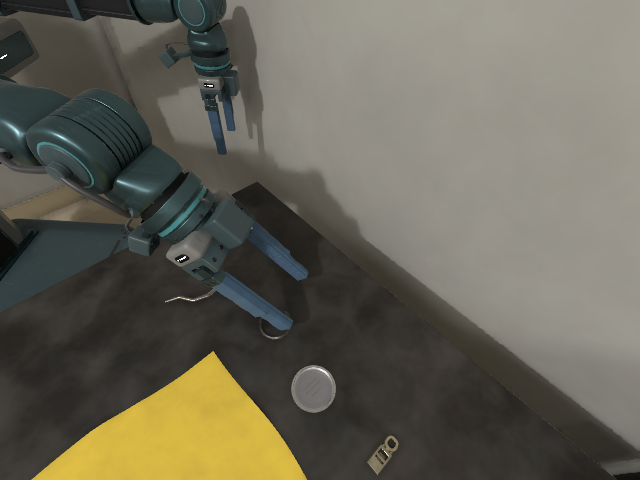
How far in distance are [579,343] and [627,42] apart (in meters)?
0.360

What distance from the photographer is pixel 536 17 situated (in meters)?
0.296

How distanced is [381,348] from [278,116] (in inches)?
20.42

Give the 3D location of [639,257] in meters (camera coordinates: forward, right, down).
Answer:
(0.332, 0.331, 0.018)

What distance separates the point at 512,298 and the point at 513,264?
6.3 cm

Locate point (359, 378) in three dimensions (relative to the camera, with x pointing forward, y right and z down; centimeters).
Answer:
(35.6, 4.4, 15.4)

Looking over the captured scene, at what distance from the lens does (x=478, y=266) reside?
1.614 feet

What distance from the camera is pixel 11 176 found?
1311 mm

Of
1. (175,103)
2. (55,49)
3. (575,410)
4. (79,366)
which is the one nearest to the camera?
(79,366)

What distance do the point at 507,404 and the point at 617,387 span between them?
0.207 metres

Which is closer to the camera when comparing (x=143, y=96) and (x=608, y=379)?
(x=608, y=379)

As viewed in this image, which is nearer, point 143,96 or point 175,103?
point 175,103

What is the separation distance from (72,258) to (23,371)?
2.726 ft

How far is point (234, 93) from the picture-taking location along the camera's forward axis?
0.608 metres

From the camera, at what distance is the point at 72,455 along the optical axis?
0.976 ft

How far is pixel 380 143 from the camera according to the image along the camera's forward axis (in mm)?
511

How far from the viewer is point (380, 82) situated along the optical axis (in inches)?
17.86

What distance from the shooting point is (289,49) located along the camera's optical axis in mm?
554

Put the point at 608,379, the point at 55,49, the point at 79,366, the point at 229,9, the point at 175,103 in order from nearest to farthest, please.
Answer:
the point at 79,366 → the point at 608,379 → the point at 229,9 → the point at 175,103 → the point at 55,49

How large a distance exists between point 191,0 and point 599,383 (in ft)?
2.639

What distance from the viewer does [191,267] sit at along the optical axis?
0.302 meters

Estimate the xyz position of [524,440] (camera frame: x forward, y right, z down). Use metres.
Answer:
(0.325, 0.208, 0.203)

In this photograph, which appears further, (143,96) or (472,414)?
(143,96)
